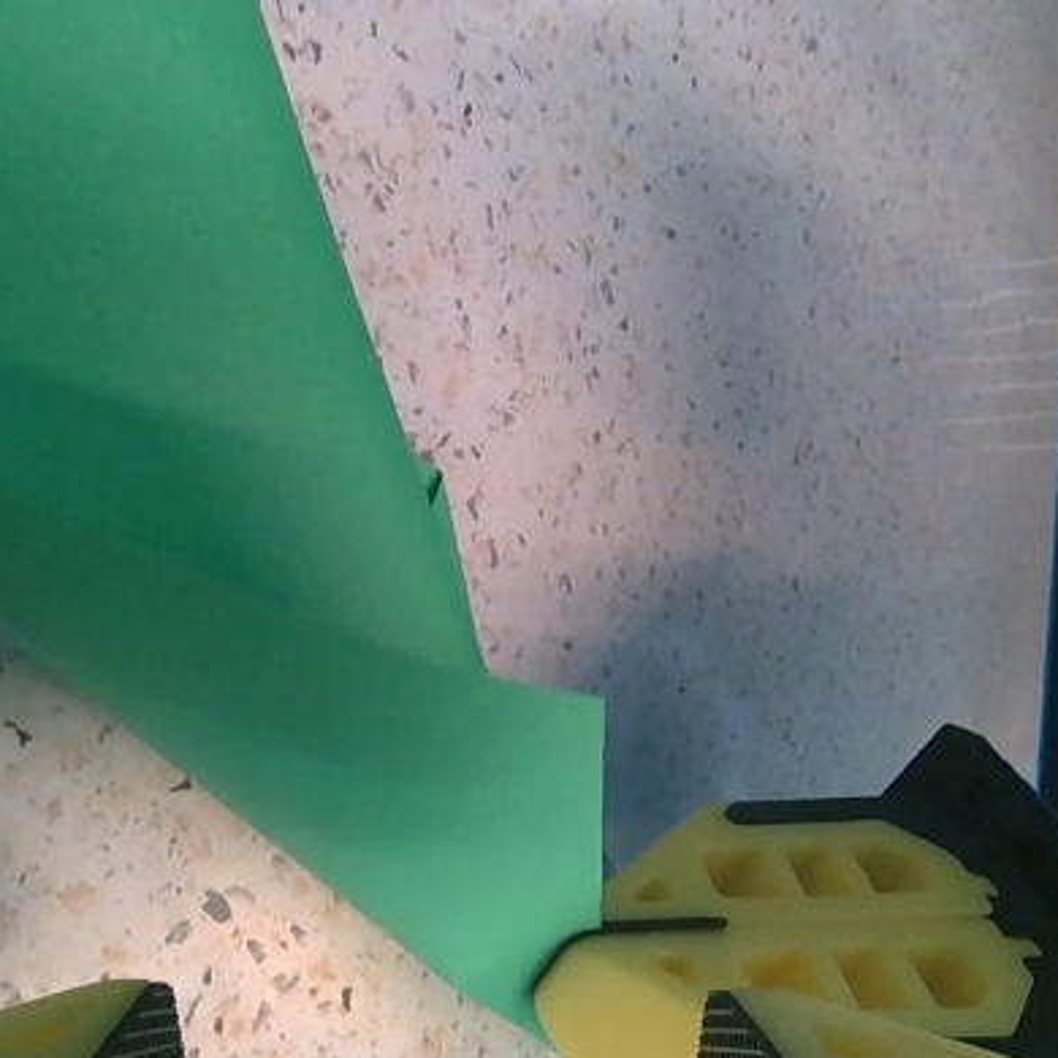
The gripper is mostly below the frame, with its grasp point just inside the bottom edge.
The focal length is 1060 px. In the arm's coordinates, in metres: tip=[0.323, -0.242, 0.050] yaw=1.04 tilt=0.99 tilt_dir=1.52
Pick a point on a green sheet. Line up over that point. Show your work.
Green sheet: at (1, 256)
Spot straight below the gripper: (152, 938)
Error right in the picture ≈ -0.019 m
Error up in the picture ≈ 0.070 m
Picture right, in the arm's axes = (cos(yaw), sin(yaw)) = (cos(1.04), sin(1.04)) = (0.506, 0.862)
Picture up, in the arm's axes = (-sin(yaw), cos(yaw)) = (-0.862, 0.506)
Move = error right × picture right + error up × picture up = -0.019 × (0.506, 0.862) + 0.070 × (-0.862, 0.506) = (-0.070, 0.019) m
Target = tip + move = (0.323, -0.242) + (-0.070, 0.019) = (0.253, -0.223) m
Distance to move = √((-0.070)² + 0.019²) = 0.073 m
Lined up before the move (within 0.02 m)? 0.073 ≥ 0.02, so no
